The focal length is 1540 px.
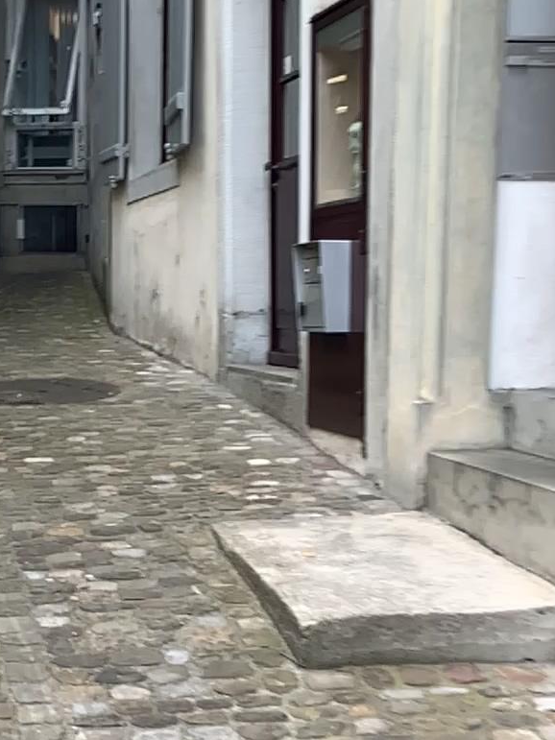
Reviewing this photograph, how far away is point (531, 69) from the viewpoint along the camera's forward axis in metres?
4.74

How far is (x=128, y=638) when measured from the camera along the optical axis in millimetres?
3527

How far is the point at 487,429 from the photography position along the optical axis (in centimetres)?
465

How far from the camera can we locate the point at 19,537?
4285 mm

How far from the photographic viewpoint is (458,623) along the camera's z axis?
352 cm

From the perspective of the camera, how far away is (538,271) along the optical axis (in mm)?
4735

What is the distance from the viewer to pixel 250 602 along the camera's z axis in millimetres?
3793
